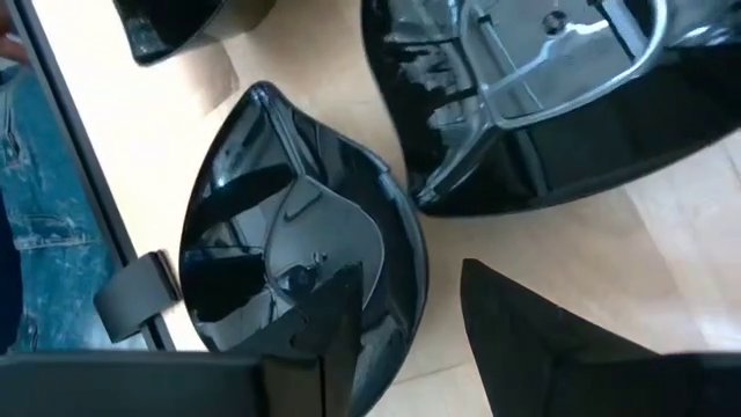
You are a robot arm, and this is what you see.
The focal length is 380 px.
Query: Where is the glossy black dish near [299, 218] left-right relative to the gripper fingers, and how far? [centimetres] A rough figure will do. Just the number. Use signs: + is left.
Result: 3
